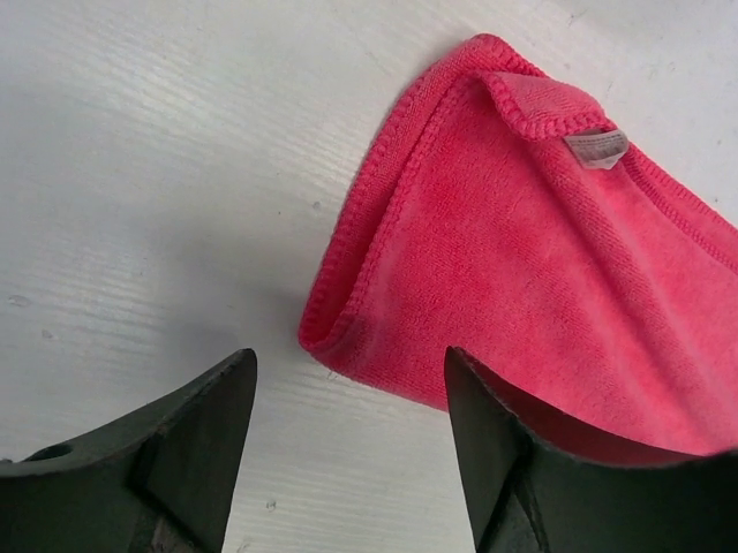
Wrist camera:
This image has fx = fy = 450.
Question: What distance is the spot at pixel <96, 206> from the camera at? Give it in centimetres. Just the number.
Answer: 13.6

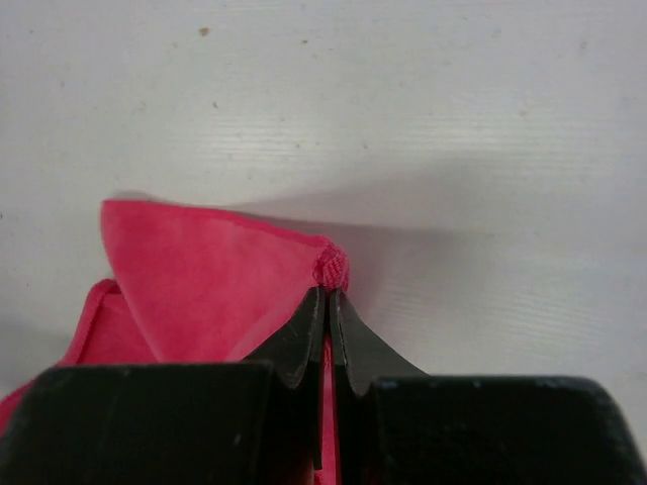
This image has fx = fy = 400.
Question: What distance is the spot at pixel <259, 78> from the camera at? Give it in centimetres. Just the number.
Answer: 25.6

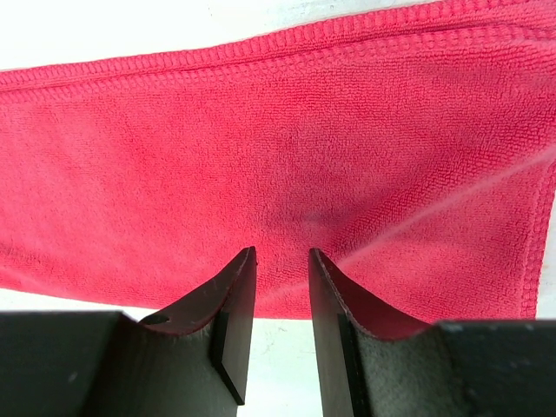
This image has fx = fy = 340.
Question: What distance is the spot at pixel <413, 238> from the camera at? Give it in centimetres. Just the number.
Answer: 16.1

